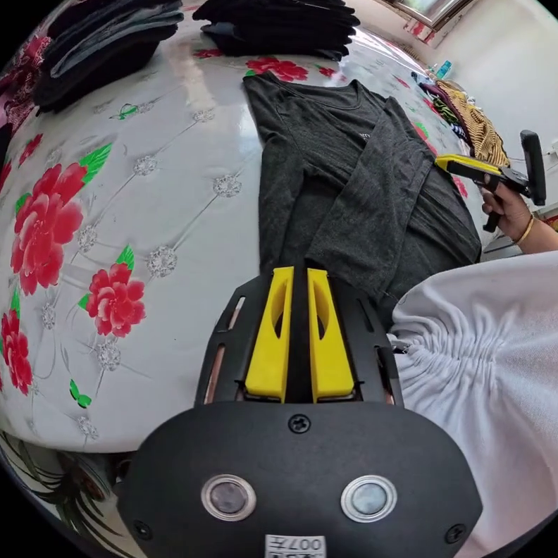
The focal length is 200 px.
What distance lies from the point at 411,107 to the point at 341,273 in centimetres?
73.1

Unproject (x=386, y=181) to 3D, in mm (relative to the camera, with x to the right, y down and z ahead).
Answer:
(184, -171, 286)

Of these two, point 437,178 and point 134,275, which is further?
point 437,178

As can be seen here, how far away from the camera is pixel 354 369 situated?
6.5cm

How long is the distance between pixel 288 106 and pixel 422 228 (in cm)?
32.6

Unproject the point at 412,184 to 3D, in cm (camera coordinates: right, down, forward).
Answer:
(25.4, -18.4, 29.9)

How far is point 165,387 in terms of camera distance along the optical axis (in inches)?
7.11

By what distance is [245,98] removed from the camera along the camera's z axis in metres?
0.271

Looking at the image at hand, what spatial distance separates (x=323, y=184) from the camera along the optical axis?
26.3 centimetres

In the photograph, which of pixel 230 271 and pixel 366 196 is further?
pixel 366 196

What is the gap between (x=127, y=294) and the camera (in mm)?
192

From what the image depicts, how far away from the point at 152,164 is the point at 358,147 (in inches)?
13.44

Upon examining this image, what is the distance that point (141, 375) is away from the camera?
177 millimetres

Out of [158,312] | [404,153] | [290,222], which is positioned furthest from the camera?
[404,153]

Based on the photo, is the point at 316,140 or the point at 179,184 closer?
the point at 179,184

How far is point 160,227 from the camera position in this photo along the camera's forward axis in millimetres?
212

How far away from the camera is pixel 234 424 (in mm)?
48

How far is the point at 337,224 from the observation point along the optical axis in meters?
0.255

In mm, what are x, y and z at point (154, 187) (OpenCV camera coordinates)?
(-166, -115, 216)

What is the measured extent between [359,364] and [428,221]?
37.7 cm

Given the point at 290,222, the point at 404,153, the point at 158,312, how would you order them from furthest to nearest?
the point at 404,153, the point at 290,222, the point at 158,312

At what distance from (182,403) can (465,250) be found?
0.585 m

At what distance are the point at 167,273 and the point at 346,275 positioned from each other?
0.211m
